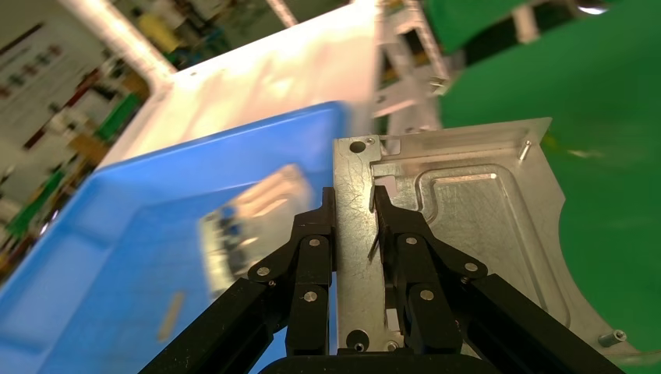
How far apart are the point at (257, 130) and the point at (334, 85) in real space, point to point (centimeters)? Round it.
Around 22 cm.
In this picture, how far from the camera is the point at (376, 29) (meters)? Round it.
Around 0.54 m.
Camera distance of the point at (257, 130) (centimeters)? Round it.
Around 33 cm.
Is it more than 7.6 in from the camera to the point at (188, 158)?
Yes.
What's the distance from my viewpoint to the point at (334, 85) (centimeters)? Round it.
Around 51 cm.
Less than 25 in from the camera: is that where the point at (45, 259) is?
Yes.
